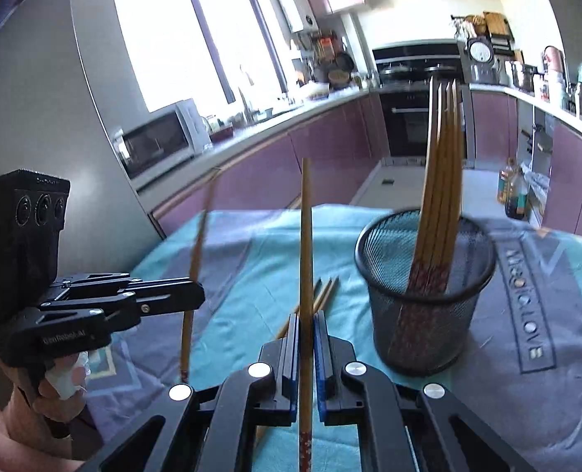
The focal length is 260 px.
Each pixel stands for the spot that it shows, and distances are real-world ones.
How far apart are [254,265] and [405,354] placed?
0.23 meters

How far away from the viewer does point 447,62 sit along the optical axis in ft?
5.32

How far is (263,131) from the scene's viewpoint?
3.255 feet

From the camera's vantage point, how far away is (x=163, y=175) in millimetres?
846

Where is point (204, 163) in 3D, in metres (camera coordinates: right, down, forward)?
(-0.285, -0.243, 0.782)

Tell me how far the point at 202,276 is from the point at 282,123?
3.069 feet

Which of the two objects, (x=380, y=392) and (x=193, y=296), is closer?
(x=380, y=392)

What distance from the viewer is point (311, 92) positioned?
182.2 cm

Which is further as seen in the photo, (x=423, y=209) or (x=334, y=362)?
(x=423, y=209)

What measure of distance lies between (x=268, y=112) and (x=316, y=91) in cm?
46.0

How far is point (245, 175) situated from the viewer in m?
0.94

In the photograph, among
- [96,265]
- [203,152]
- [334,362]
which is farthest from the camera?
[203,152]

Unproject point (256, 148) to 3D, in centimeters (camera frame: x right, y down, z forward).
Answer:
(-14.0, -35.3, 97.3)

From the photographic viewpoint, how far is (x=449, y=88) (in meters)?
0.14

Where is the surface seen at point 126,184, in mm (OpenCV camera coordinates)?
(-386, -130, 499)

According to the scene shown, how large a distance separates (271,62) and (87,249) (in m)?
2.30

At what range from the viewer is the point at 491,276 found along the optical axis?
4.00 inches

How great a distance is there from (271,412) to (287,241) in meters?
0.29

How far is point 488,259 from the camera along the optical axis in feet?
0.37

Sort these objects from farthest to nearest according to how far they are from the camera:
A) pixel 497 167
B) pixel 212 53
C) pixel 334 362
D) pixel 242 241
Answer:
pixel 497 167, pixel 212 53, pixel 242 241, pixel 334 362

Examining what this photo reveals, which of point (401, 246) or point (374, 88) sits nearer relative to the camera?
point (401, 246)

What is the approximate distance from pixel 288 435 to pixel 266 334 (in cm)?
10.6

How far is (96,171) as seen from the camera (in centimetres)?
42.9
